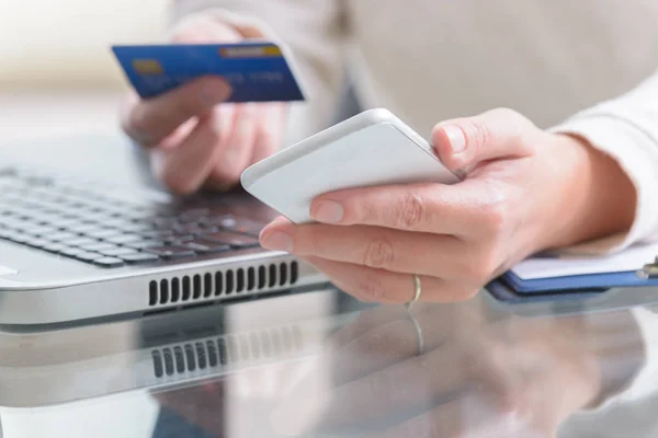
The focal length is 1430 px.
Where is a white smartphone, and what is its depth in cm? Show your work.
Position in the image: (344, 164)
Edge pixels: (244, 186), (428, 145)
Span in the image = sqrt((428 - 244)^2 + (186 - 145)^2) = 189 px
Actual span: about 7.0 cm
Depth = focal length * actual span / span in the image = 1430 * 7.0 / 189 = 53.0 cm
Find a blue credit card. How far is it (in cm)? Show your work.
Position in the image: (213, 59)
Edge pixels: (118, 61), (296, 79)
Span in the image = sqrt((296 - 118)^2 + (79 - 61)^2) = 179 px
Actual span: about 9.2 cm
Depth = focal length * actual span / span in the image = 1430 * 9.2 / 179 = 73.5 cm
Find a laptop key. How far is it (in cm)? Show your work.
Position in the image: (171, 252)
Edge pixels: (146, 250), (195, 254)
Span in the image = sqrt((195 - 146)^2 + (254 - 250)^2) = 49 px
Actual span: about 2.1 cm
Depth = focal length * actual span / span in the image = 1430 * 2.1 / 49 = 61.3 cm
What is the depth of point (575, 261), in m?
0.631
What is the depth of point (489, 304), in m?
0.610
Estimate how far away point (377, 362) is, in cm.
53.8
